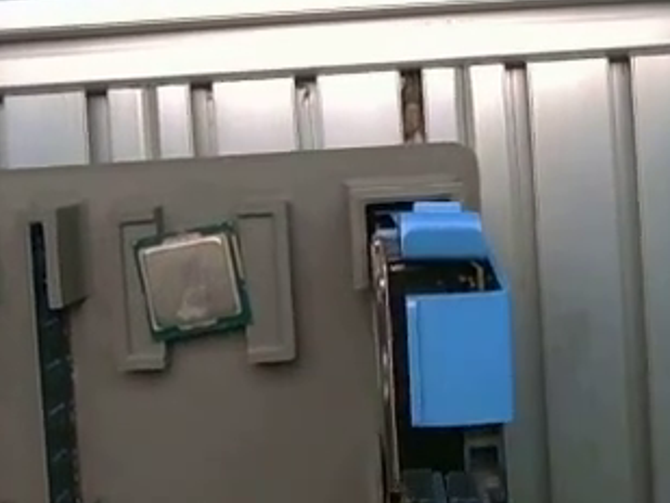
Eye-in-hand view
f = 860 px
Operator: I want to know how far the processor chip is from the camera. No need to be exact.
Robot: 31 centimeters
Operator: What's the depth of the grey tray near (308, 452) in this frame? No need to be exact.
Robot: 33 centimeters
